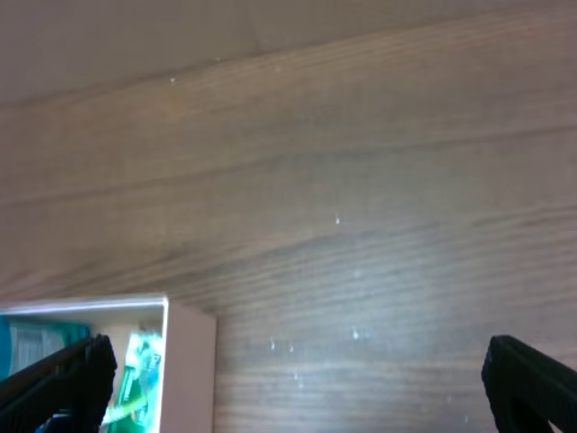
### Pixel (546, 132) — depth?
~0.383 metres

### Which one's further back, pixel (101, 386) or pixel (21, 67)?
pixel (21, 67)

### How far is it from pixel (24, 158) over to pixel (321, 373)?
~0.460 metres

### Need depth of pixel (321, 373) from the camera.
~0.343 metres

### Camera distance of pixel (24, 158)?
~0.508 metres

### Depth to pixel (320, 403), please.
~0.334 metres

